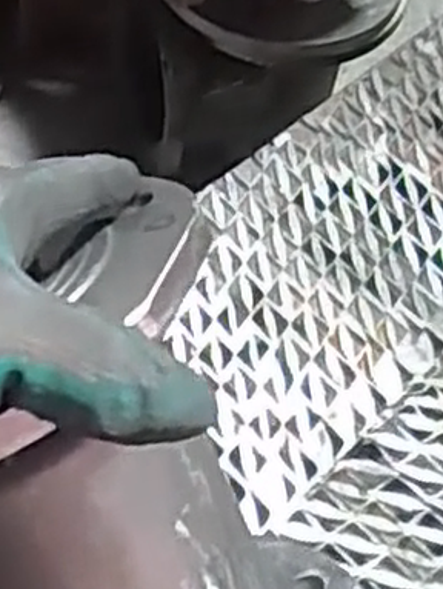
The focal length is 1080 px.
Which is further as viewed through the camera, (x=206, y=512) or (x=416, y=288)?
(x=416, y=288)

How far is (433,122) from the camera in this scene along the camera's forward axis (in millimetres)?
722

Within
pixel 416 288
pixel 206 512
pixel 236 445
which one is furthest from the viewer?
pixel 416 288

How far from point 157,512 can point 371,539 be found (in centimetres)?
24.2

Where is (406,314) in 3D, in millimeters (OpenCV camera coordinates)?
(106, 10, 642)

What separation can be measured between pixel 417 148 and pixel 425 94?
48mm

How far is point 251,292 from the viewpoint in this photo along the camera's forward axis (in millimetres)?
640

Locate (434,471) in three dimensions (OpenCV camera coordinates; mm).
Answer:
(110, 90, 591)

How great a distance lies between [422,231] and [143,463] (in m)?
0.368

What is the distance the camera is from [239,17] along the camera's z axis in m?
0.761

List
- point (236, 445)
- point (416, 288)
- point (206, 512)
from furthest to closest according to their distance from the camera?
1. point (416, 288)
2. point (236, 445)
3. point (206, 512)

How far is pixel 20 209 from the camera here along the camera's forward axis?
309 mm

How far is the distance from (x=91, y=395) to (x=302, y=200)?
16.42 inches

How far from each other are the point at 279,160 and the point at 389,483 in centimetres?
21.0

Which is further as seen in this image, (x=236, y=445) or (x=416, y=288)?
(x=416, y=288)

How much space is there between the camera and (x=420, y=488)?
1.929 ft

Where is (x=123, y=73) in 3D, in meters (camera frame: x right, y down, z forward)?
(-0.086, -0.196, 0.938)

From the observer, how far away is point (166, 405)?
285mm

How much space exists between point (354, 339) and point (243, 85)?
254 millimetres

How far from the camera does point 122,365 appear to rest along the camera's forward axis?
0.917 feet

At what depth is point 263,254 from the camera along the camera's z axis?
651 millimetres

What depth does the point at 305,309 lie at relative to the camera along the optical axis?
634mm
